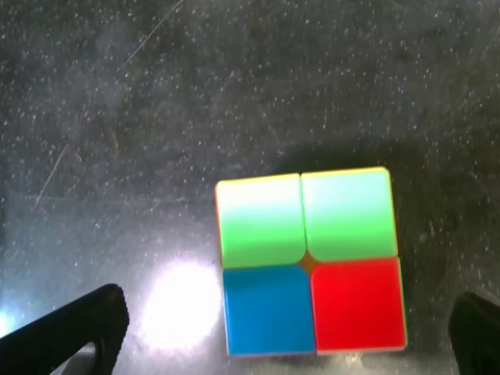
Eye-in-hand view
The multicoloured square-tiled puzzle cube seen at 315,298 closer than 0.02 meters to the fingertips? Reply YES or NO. YES
